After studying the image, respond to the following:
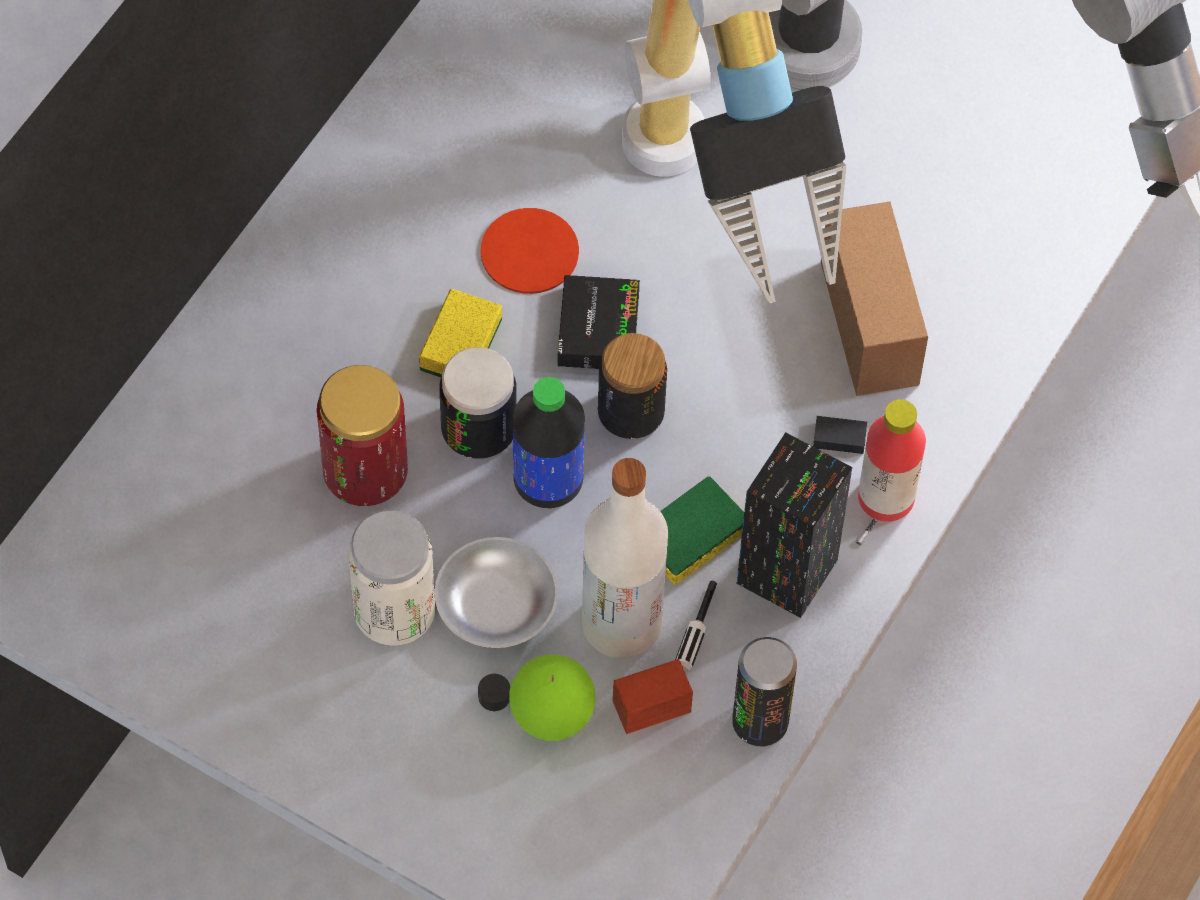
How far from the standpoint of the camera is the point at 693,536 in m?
3.59

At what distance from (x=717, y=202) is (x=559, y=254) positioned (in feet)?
1.63

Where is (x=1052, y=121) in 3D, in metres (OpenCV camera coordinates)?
(0.464, -0.337, 3.850)

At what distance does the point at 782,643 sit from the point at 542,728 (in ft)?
0.78

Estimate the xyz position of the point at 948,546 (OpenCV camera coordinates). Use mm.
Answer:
(403, 112, 4340)

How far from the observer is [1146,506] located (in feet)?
14.33

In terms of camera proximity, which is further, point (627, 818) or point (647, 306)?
point (647, 306)

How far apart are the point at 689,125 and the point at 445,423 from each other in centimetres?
42.6

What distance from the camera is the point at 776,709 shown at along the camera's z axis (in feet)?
11.28

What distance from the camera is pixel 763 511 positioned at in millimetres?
3438

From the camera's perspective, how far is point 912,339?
3613 mm

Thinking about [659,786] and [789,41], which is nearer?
[659,786]

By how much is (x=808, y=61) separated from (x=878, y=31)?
0.10 metres

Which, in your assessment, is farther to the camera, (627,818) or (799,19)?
(799,19)

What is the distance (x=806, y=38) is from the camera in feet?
12.53

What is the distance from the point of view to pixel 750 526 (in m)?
3.48

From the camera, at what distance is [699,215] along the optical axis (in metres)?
3.79
